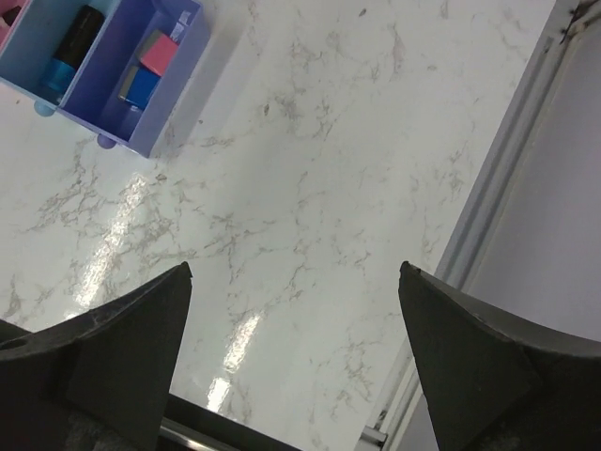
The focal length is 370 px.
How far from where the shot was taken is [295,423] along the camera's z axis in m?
0.45

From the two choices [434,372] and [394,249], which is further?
[394,249]

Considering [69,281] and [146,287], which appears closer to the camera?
[146,287]

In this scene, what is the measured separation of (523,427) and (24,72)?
1.662ft

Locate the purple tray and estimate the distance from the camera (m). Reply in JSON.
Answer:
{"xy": [167, 105], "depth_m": 0.418}

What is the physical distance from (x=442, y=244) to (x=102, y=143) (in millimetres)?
415

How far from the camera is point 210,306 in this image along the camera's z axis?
0.44 metres

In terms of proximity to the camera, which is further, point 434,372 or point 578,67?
point 578,67

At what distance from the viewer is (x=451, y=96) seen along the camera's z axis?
467 mm

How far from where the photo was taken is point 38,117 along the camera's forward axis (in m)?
0.43

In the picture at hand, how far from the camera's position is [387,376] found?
17.94 inches

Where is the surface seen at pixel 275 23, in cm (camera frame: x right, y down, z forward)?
(-2.9, -25.1, 45.1)

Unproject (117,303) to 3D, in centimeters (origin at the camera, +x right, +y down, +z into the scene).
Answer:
(-5.2, 2.2, 10.5)

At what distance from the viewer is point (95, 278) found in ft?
1.41

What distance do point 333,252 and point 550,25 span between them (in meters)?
0.43

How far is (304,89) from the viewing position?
453mm

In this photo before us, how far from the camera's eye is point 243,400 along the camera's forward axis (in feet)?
1.45

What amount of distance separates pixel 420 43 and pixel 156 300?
478 millimetres

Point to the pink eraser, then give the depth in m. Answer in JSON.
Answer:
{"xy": [160, 52], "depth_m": 0.415}
